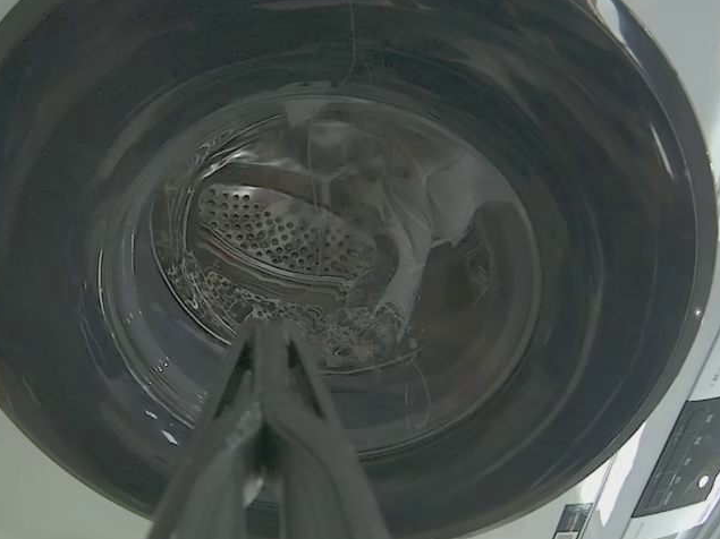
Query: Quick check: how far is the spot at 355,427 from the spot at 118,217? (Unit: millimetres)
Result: around 251 millimetres
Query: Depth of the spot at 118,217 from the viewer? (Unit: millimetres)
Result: around 349 millimetres
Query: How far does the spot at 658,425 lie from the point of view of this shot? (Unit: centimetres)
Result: around 48.5 centimetres
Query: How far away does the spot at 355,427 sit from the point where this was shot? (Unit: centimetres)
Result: around 45.5 centimetres
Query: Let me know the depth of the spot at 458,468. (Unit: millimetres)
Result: around 440 millimetres
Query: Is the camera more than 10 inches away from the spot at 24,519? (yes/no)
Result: yes
